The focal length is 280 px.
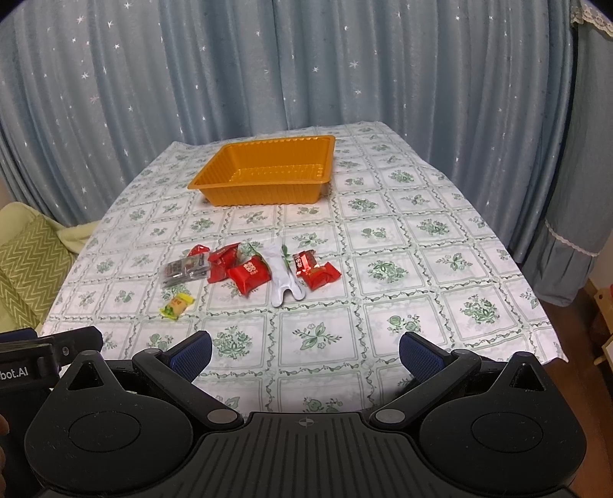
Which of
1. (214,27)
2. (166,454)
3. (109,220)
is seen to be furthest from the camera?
(214,27)

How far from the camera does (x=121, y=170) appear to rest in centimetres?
95.4

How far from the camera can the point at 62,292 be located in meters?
0.419

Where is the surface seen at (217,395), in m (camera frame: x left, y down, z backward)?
(0.093, 0.137, -0.270)

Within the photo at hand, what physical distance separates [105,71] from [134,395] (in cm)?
120.0

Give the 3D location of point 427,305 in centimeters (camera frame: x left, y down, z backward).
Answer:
(-14.7, 4.9, -32.2)

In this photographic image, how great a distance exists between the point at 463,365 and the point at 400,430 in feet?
0.116

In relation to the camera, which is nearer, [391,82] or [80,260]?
[80,260]

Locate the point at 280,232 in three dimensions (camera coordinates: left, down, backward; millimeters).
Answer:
(41, -53, -468)

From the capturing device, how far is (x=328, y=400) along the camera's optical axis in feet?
0.838

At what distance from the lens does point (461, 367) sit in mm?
74

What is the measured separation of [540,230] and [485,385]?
1504mm

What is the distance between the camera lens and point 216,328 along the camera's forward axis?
0.338 metres

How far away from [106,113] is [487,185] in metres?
1.707

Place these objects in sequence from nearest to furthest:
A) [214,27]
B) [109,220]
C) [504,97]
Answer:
[109,220] < [214,27] < [504,97]

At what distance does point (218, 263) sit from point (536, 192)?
57.11 inches

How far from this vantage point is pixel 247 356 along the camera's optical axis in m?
0.304

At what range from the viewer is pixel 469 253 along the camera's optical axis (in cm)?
37.5

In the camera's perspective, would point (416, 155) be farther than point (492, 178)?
No

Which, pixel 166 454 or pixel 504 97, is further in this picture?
pixel 504 97

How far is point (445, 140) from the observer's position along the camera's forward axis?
0.952 metres

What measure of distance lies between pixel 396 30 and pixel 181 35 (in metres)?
0.736

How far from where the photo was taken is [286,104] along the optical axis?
0.868 metres
